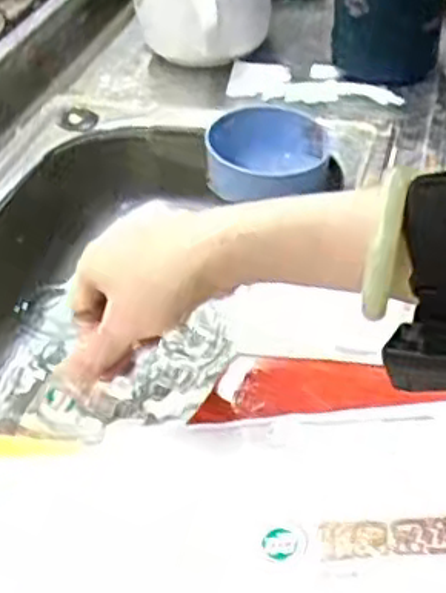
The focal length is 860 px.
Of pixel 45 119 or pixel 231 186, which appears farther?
pixel 45 119

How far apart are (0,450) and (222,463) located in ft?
0.430

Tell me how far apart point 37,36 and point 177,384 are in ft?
1.660

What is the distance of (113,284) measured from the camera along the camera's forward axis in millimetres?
484

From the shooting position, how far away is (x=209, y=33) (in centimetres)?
88.9

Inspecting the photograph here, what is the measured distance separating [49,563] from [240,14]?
639 millimetres

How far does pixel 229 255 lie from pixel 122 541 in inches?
6.23

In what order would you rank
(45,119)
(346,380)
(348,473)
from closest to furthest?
(348,473), (346,380), (45,119)

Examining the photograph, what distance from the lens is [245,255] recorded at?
441mm

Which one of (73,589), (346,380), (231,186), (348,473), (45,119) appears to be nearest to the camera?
(73,589)

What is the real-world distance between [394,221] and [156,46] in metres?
0.612

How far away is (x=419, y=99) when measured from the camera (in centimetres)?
86.5

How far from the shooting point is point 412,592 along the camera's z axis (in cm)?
40.9

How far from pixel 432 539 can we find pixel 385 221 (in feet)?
0.549

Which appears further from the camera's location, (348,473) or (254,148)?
(254,148)

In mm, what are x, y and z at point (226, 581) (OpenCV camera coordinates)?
(2, 143, 422)

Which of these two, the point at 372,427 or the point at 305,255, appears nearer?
the point at 305,255

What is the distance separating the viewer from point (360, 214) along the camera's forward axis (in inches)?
16.25

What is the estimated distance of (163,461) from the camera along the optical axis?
490 millimetres

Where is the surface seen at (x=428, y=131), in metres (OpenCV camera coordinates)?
(0.197, -0.158, 0.821)

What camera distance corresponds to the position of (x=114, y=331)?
48.6 cm

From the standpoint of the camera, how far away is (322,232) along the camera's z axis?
422 millimetres

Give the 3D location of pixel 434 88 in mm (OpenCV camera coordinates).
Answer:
(214, -210, 866)
